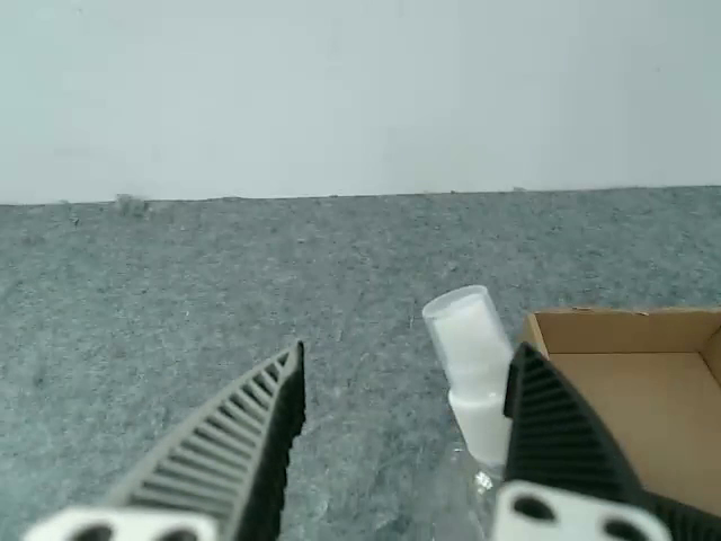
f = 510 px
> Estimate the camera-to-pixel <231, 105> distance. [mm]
474 mm
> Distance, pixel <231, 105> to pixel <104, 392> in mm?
275 mm
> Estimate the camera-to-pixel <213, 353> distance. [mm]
360 mm
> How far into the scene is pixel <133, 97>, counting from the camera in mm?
470 mm
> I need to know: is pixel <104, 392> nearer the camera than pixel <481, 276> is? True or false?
True
